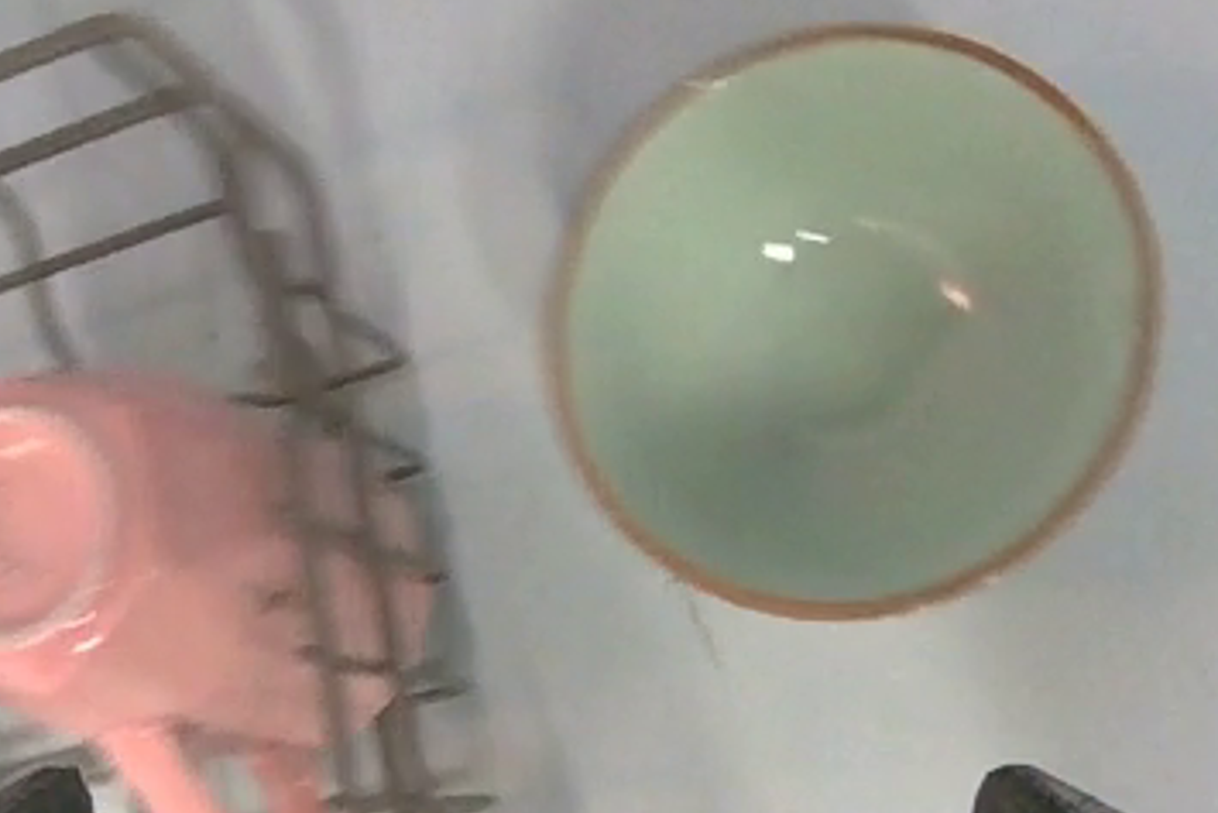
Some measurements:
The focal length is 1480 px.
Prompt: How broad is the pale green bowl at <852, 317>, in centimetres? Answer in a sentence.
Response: The pale green bowl at <852, 317> has a width of 12.1 centimetres.

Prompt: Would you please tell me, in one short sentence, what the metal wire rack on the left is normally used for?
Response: It is normally used for holding dishes while they drain and dry.

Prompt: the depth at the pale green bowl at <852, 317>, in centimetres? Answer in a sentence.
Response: The depth at the pale green bowl at <852, 317> is 33.9 centimetres.

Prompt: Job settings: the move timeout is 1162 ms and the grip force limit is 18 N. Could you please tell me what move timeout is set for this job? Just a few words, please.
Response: 1162 ms

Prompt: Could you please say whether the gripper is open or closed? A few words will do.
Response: The gripper is open.

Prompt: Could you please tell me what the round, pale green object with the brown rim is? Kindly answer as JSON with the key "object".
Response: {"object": "bowl"}

